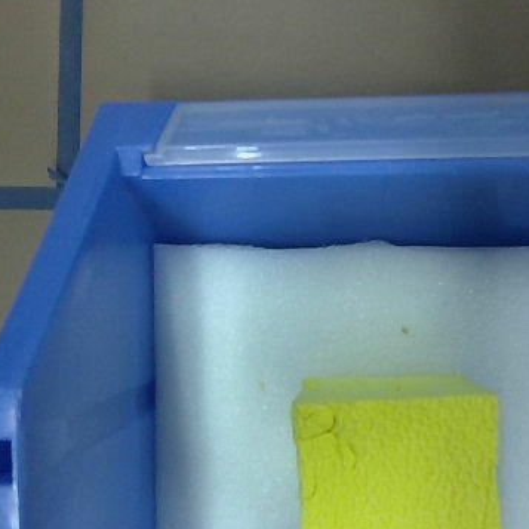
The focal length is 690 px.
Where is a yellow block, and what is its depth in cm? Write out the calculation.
Location: (397, 452)
Opposite edges: (301, 494), (496, 487)
Apparent size = √((496 − 301)² + (494 − 487)²) = 195 px
True size ≈ 5.5 cm
Depth = focal length × true size ÷ apparent size = 690 × 5.5 ÷ 195 = 19.5 cm
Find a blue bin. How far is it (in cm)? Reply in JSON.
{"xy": [497, 171], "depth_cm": 21.9}
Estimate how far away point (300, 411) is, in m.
0.20
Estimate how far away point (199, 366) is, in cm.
25.8
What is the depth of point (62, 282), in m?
0.18
